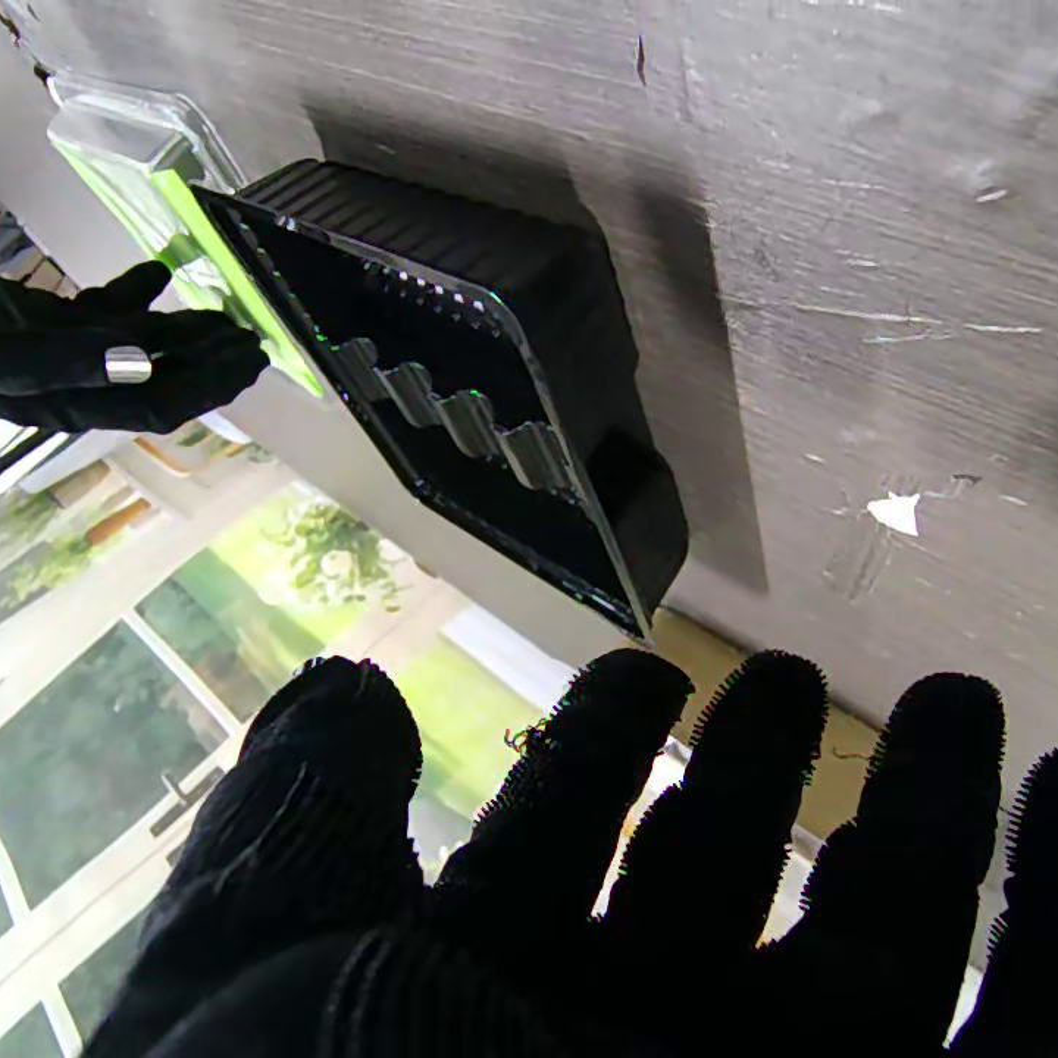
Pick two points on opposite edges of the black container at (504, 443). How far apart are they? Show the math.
Real size ≈ 15.6 cm
Opposite edges: (358, 169), (671, 583)
Size in the image = √((671 − 358)² + (583 − 169)²) = 519 px
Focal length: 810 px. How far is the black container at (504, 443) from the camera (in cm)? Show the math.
Depth = focal length × real size ÷ size in the image = 810 × 15.6 ÷ 519 = 24.3 cm
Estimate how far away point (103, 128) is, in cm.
34.1
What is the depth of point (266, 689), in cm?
69.6
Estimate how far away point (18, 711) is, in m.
0.754
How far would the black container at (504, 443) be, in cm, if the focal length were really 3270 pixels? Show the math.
Depth = focal length × real size ÷ size in the image = 3270 × 15.6 ÷ 519 = 98.3 cm
